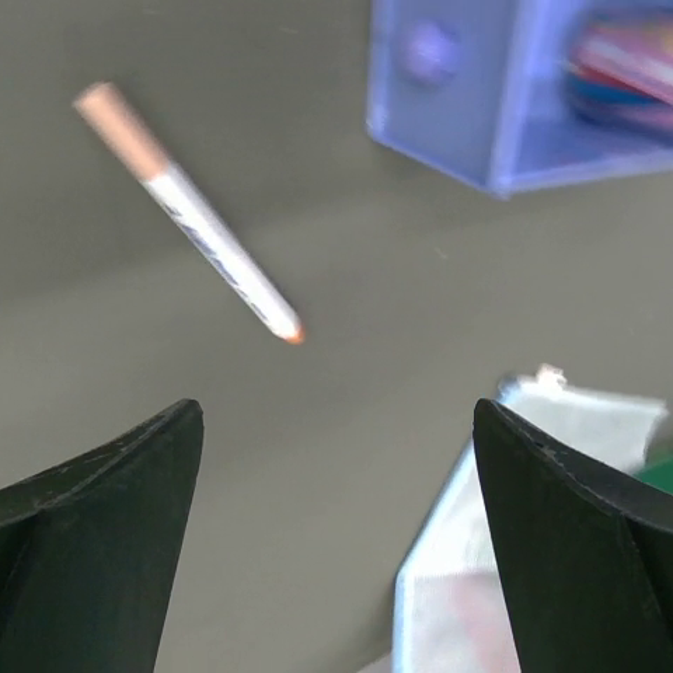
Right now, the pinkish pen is 9.8 cm from the gripper tips.
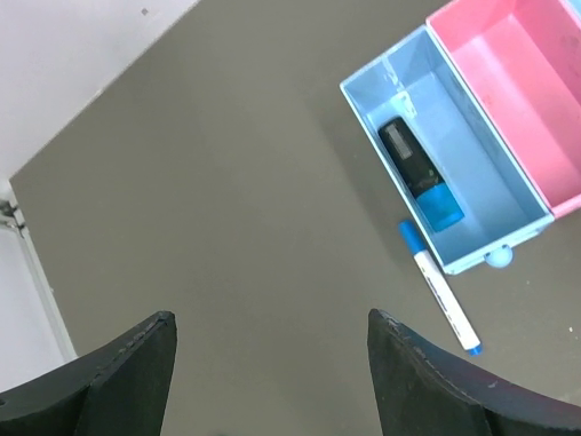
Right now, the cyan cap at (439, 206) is 26.2 cm from the gripper tips.
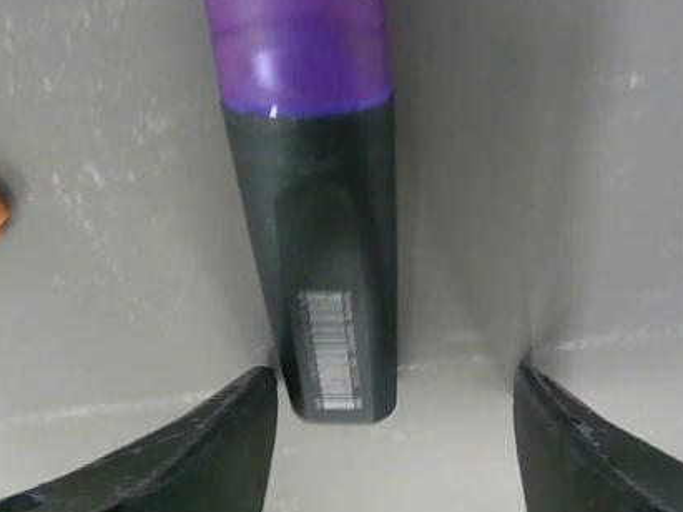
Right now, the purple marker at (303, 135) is 6.7 cm from the gripper tips.
